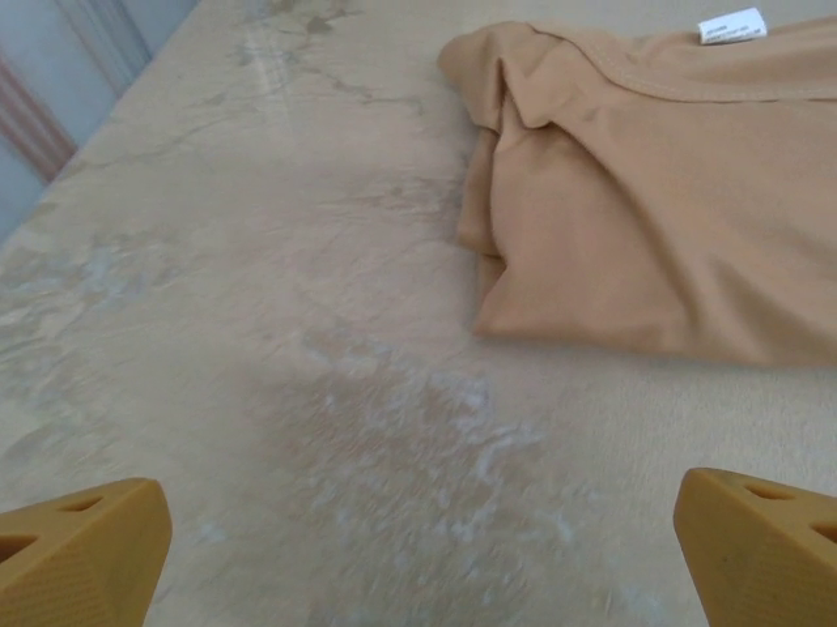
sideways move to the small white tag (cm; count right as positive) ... 14
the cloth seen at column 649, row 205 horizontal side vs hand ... right
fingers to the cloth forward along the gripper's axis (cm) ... 10
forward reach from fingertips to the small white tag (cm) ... 19
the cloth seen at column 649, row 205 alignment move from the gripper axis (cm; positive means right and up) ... 8, 3
